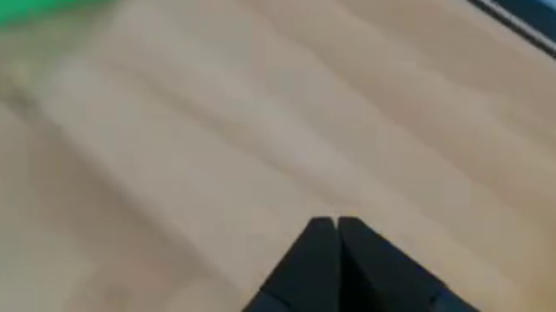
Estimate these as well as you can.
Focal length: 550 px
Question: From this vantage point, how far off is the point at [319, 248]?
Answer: about 9.2cm

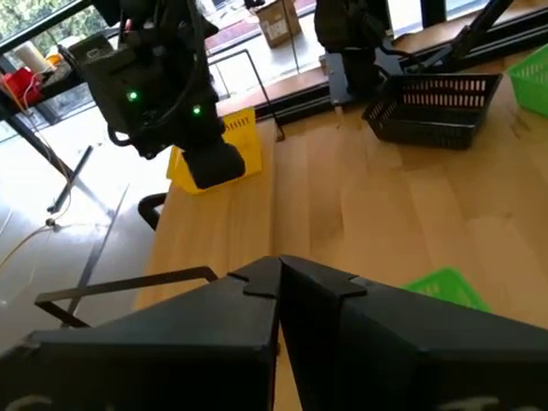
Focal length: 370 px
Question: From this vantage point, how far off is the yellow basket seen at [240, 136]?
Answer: about 58.9cm

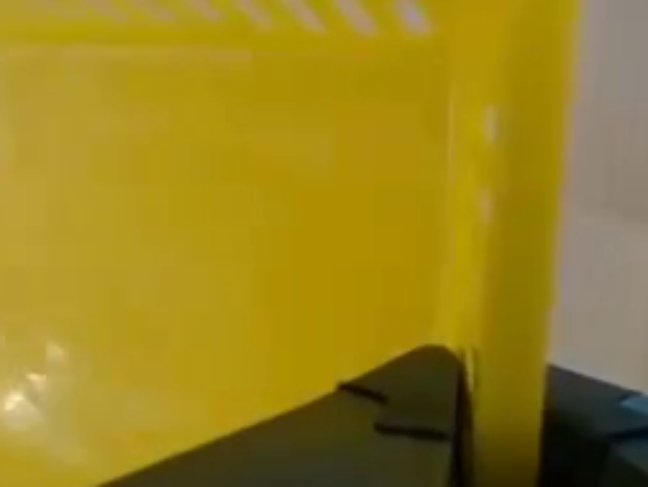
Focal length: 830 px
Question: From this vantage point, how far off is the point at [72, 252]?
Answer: about 18.8cm

